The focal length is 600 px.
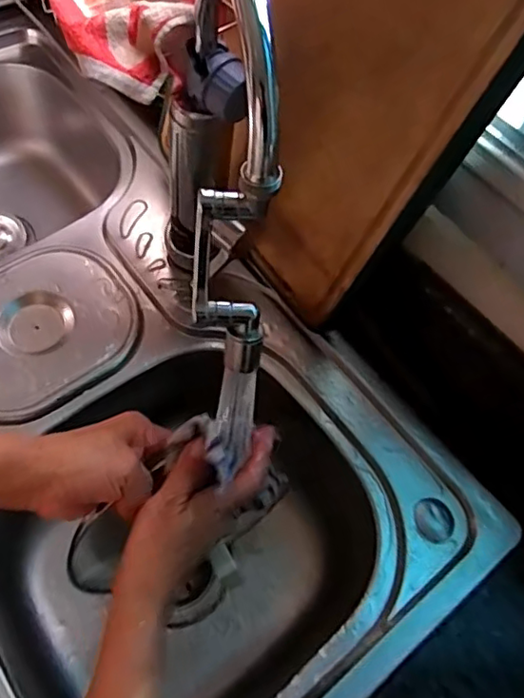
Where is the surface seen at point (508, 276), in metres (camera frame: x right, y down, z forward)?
(0.195, -0.061, 0.486)

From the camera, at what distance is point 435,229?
49.8 centimetres

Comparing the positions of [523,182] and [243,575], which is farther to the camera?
[243,575]

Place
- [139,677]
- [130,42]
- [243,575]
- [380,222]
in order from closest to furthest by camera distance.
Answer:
[139,677] → [130,42] → [380,222] → [243,575]

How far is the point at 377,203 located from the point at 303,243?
103mm

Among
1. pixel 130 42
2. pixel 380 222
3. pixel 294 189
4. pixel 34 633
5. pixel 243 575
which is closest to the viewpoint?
pixel 130 42

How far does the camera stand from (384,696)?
468 millimetres

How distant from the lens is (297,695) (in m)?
0.476

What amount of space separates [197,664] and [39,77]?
31.85 inches

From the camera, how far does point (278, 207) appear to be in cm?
55.2

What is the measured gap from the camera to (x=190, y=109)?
0.452 m

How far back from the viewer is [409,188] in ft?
1.427

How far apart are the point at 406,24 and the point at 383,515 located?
394mm

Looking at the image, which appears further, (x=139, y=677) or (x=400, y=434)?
(x=400, y=434)

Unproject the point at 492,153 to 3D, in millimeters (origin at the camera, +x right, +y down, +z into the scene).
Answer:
(160, -139, 415)

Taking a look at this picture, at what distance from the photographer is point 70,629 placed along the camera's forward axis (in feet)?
1.992

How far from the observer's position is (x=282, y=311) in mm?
615

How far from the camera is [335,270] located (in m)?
0.530

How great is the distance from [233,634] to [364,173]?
1.501 ft

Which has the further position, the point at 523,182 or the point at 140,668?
the point at 523,182

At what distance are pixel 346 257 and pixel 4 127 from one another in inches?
26.14

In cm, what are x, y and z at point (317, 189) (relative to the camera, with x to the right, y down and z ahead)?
(4.7, -14.1, 51.1)

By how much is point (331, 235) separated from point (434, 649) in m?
0.331
